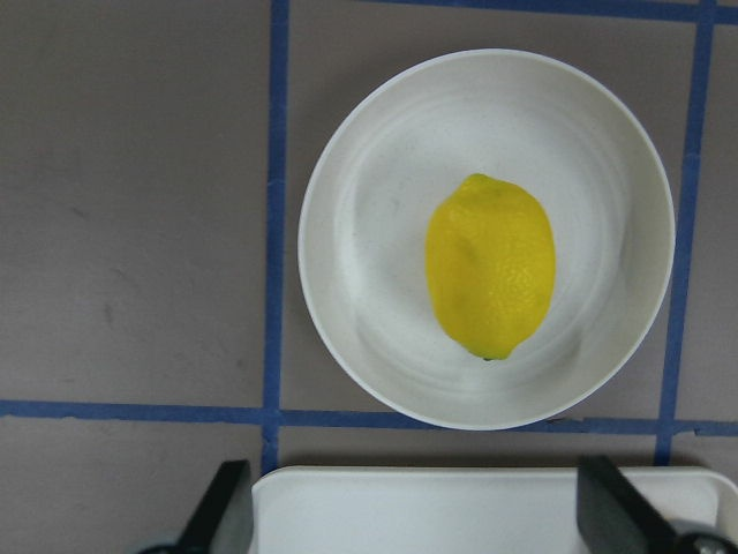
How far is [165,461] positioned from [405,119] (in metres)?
0.240

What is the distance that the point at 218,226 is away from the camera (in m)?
0.300

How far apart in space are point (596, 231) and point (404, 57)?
144 millimetres

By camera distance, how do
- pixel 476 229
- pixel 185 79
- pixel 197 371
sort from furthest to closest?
pixel 197 371 → pixel 185 79 → pixel 476 229

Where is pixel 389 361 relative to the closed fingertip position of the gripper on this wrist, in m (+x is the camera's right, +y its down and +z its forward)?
(-0.002, -0.010, 0.142)

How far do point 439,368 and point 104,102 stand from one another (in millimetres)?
236

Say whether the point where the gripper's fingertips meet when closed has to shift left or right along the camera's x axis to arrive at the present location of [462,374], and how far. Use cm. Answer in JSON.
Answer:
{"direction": "right", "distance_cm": 4.1}

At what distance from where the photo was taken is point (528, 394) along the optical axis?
0.303 m

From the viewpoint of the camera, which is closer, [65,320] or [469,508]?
[65,320]

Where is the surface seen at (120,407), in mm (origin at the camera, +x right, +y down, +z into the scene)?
(-146, 76, 312)

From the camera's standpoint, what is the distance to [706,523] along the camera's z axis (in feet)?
1.080

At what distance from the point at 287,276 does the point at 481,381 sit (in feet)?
0.414

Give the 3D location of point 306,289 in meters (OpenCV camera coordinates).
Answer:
(-0.034, 0.006, 0.277)

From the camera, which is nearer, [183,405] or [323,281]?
[323,281]

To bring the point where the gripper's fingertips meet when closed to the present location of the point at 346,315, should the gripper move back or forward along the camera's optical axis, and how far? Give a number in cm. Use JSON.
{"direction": "forward", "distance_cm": 13.7}

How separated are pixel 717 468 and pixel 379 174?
27.4cm

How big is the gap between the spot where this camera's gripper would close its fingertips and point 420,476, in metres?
0.169

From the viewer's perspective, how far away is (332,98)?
0.292 meters

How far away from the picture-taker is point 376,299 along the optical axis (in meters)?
0.303

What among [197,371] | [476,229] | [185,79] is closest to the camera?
[476,229]

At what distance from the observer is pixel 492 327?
0.816ft

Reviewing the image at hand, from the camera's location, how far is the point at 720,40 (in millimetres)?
294

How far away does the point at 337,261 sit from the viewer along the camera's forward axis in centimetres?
29.6

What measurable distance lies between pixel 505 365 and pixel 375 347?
7.6cm

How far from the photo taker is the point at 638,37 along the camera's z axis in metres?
0.292

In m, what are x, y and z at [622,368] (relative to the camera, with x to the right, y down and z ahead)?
(0.149, 0.054, 0.318)
